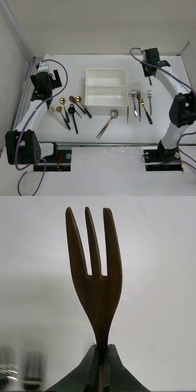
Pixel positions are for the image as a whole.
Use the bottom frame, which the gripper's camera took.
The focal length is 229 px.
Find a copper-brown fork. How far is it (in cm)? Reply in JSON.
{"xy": [95, 275], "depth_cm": 12.3}
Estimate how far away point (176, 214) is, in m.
0.303
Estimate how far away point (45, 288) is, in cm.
27.2
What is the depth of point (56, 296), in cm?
27.7
